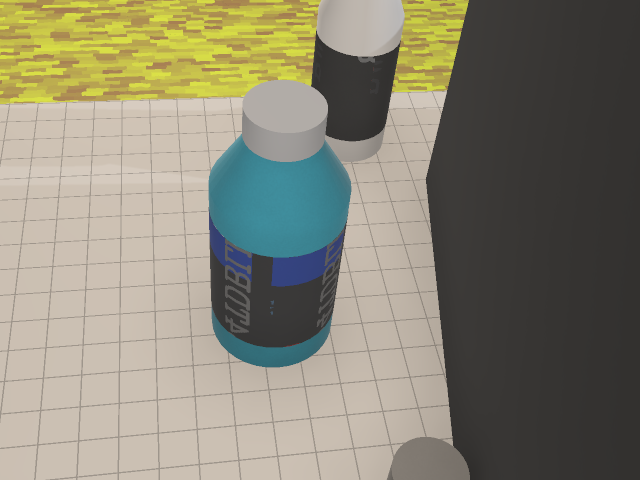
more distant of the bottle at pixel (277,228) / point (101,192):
point (101,192)
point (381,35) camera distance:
393 mm
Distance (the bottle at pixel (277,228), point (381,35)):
146 mm
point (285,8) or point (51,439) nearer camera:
point (51,439)
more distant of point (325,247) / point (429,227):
point (429,227)
